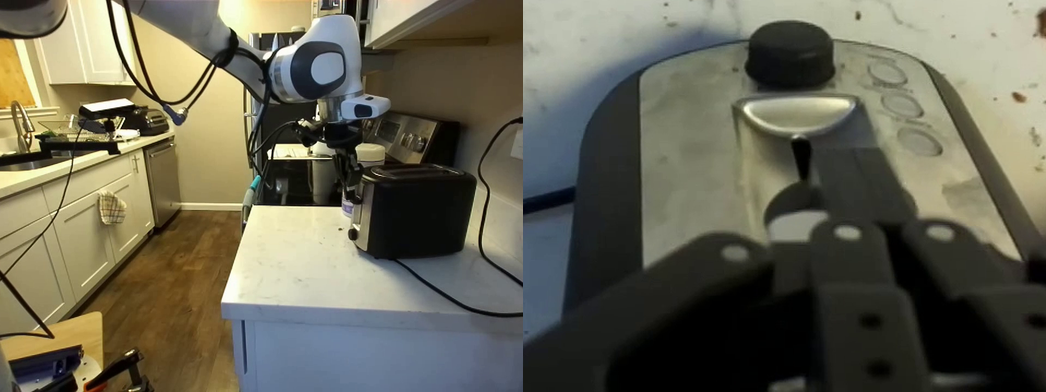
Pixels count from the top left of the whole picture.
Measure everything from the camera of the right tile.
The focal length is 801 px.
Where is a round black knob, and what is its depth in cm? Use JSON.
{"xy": [791, 53], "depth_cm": 25.3}
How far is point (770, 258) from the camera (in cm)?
12.3
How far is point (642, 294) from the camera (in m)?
0.112
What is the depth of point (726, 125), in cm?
24.4
